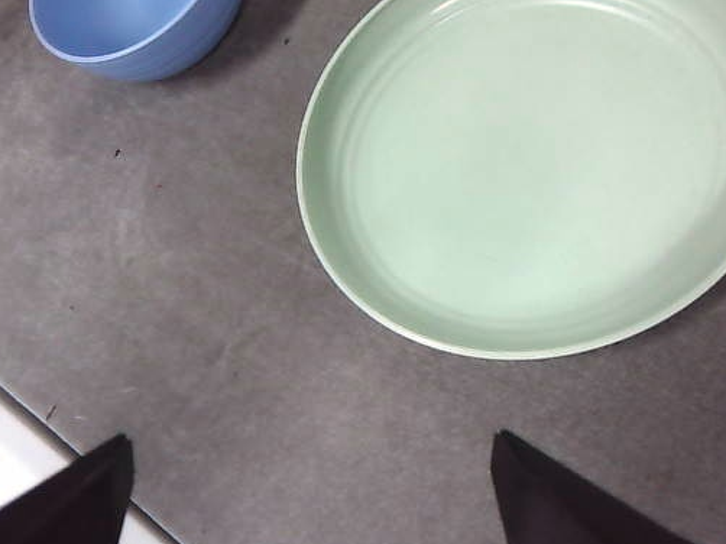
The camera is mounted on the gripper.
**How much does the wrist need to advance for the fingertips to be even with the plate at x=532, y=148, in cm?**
20.0 cm

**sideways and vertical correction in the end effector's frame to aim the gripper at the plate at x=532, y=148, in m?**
0.101 m right / 0.027 m up

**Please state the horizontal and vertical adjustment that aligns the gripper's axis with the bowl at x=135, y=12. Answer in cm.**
11.4 cm left / 9.1 cm up

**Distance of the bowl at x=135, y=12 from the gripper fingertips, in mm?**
384 mm

